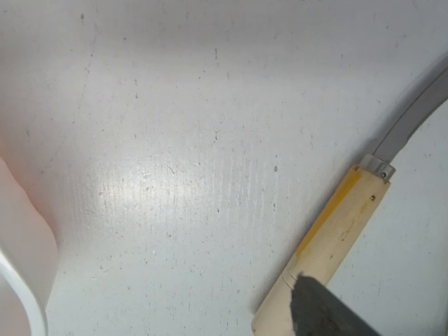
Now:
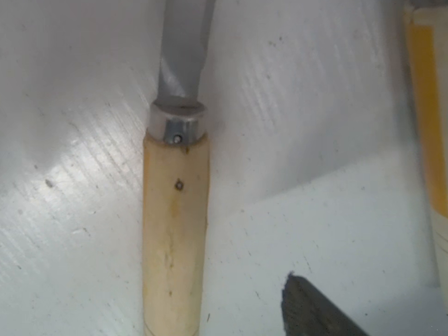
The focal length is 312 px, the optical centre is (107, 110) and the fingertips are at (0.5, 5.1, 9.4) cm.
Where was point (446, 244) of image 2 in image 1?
out of view
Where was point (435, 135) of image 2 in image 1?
out of view
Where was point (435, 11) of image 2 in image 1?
out of view
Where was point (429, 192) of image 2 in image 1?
out of view
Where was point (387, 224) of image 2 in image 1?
[432, 282]
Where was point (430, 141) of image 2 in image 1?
out of view
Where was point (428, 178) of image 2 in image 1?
out of view
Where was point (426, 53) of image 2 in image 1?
out of view
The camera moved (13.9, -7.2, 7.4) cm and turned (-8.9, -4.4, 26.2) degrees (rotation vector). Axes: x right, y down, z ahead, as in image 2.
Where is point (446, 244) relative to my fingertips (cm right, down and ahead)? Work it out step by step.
Same point in image 1: out of view, so can't triangulate
Depth ≈ 10.3 cm
Right of the camera ≈ 11.3 cm
Down from the camera ≈ 4.1 cm
Offset = (right, down, depth) − fingertips = (11.3, 4.1, 10.3) − (0.5, 5.1, 9.4) = (10.8, -1.0, 0.9) cm
Is that point where the fingertips would close? no
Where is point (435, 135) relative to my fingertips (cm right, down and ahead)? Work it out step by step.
Same point in image 1: out of view, so can't triangulate
Depth ≈ 8.9 cm
Right of the camera = (x − centre x) × depth ÷ focal length = (435 − 107) × 8.9 ÷ 312 = 9.4 cm
Down from the camera = (y − centre y) × depth ÷ focal length = (135 − 110) × 8.9 ÷ 312 = 0.7 cm
Offset = (right, down, depth) − fingertips = (9.4, 0.7, 8.9) − (0.5, 5.1, 9.4) = (8.9, -4.4, -0.5) cm
Is that point where the fingertips would close? no
